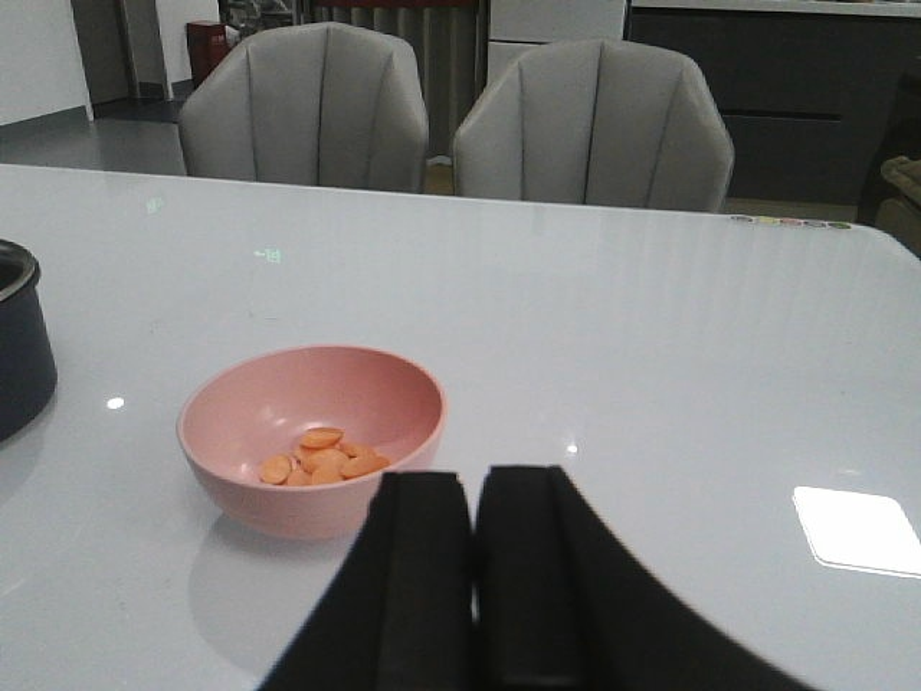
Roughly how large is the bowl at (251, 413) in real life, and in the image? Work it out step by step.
Real size ≈ 12.5 cm
Edges: (180, 441), (439, 441)
Size in the image = 439 - 180 = 259 px
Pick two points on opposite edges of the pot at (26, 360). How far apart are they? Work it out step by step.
Real size ≈ 10.5 cm
Edges: (28, 252), (28, 422)
Size in the image = 422 - 252 = 170 px
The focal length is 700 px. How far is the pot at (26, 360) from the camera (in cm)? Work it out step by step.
Depth = focal length * real size / size in the image = 700 * 10.5 / 170 = 43.2 cm
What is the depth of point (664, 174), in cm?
118.4
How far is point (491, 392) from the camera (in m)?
0.487
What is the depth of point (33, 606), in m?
0.318
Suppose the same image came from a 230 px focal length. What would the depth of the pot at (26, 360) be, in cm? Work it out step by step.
Depth = focal length * real size / size in the image = 230 * 10.5 / 170 = 14.2 cm
